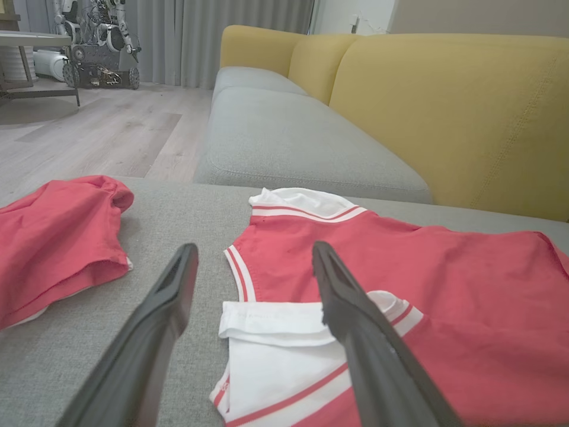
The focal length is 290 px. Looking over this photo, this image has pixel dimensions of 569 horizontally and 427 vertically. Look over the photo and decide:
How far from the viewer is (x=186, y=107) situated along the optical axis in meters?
2.504

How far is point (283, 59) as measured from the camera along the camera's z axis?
2.611 metres

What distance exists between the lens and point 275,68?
264.6 centimetres

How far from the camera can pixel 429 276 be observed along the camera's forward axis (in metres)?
0.293

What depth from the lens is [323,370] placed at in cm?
18.5

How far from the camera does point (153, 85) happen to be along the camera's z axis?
3156mm

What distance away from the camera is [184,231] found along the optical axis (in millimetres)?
313

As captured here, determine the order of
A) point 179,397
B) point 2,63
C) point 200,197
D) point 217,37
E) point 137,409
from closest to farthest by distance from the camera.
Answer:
point 137,409, point 179,397, point 200,197, point 2,63, point 217,37

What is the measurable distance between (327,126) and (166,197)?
67.4cm

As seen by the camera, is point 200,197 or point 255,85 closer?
point 200,197

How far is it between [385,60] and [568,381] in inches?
43.91

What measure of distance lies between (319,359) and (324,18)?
10.636 ft

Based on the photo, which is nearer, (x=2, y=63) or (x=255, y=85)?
(x=255, y=85)

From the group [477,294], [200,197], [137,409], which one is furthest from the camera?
[200,197]

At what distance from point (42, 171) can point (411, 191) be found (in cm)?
137.9

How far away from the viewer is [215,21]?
3153 mm

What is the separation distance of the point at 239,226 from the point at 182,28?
3613mm

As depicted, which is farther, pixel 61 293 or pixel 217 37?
pixel 217 37

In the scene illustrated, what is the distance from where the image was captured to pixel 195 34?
125.05 inches

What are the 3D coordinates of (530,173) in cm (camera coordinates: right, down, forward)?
(51.1, -8.3, 64.3)

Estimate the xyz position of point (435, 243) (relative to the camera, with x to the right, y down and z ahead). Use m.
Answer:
(0.170, 0.034, 0.344)

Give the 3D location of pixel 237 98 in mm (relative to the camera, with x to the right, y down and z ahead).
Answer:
(-190, -468, 1185)

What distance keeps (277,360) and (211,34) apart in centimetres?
375.9
